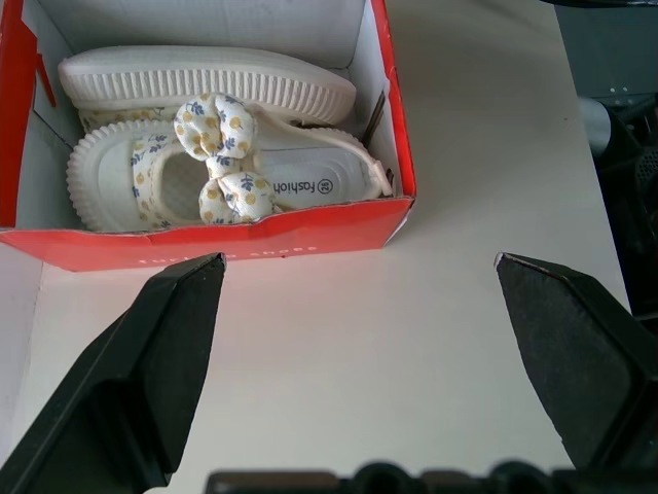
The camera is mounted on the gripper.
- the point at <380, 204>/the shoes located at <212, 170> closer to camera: the point at <380, 204>
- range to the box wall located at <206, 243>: 19.6 centimeters
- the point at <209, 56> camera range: 21.5 centimeters
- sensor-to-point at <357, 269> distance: 24.6 centimeters
